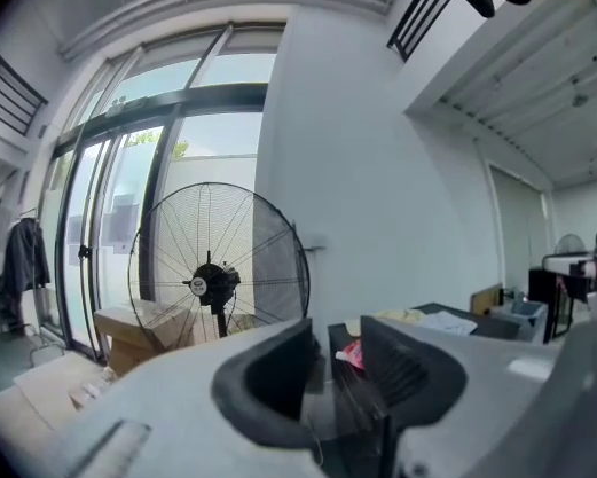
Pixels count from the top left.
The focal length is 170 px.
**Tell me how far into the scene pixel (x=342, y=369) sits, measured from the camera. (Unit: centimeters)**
Roughly 49.4 centimeters.

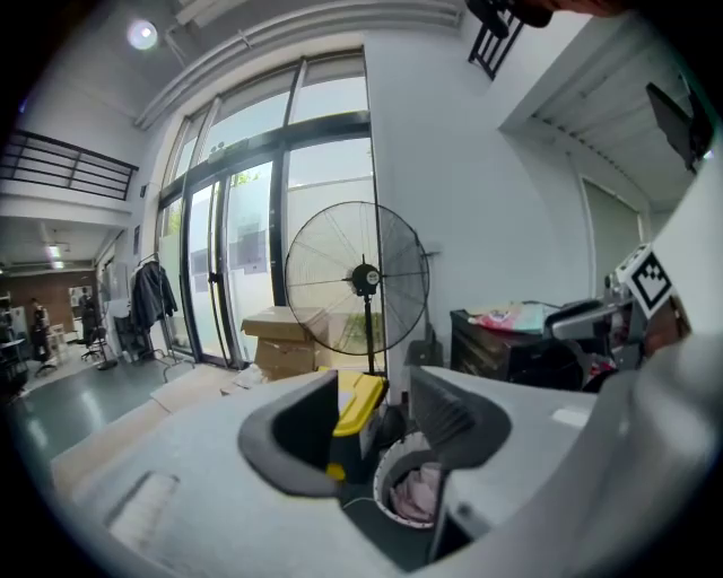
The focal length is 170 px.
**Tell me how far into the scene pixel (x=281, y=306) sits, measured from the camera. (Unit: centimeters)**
Roughly 152.5 centimeters.

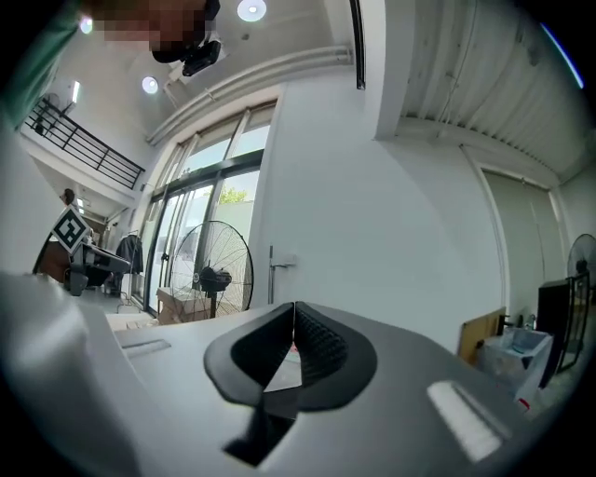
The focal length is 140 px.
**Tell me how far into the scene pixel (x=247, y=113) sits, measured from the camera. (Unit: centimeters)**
Roughly 242.9 centimeters.

